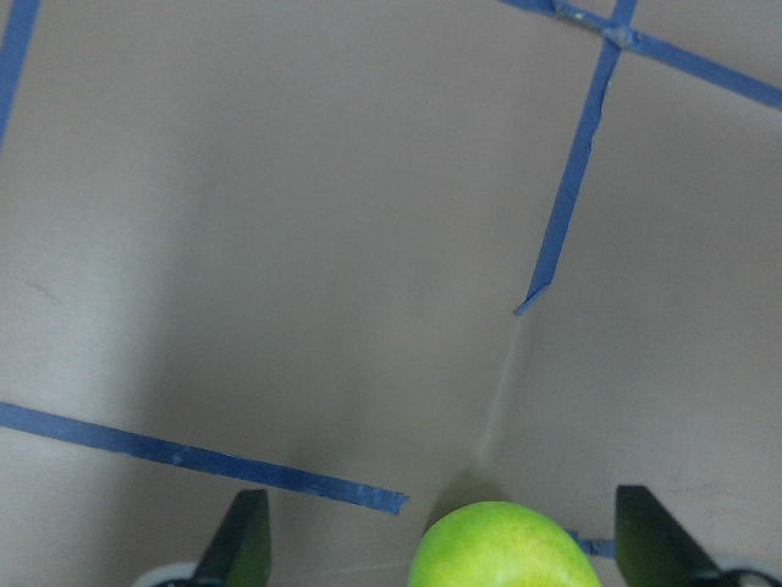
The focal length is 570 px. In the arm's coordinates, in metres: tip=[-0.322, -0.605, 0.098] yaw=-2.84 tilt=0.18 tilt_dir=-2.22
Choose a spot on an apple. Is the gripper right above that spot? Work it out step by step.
Apple: pixel (486, 543)
Spot straight below the gripper: (391, 420)
Gap right in the image: about 0.029 m
Gap up in the image: about -0.037 m
Image right, in the arm's axes = (cos(yaw), sin(yaw)) = (cos(-2.84), sin(-2.84)) = (-0.955, -0.297)
Image up, in the arm's axes = (-sin(yaw), cos(yaw)) = (0.297, -0.955)
Move = gap right * image right + gap up * image up = 0.029 * (-0.955, -0.297) + (-0.037) * (0.297, -0.955) = (-0.039, 0.027) m
Target = tip + move = (-0.322, -0.605) + (-0.039, 0.027) = (-0.361, -0.578) m
Length of the move = sqrt((-0.039)^2 + 0.027^2) = 0.047 m
Lined up (within 0.02 m)? 0.047 >= 0.02, so no
